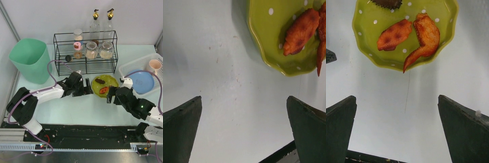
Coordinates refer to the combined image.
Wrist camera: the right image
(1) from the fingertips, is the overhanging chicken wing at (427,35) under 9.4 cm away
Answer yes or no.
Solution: No
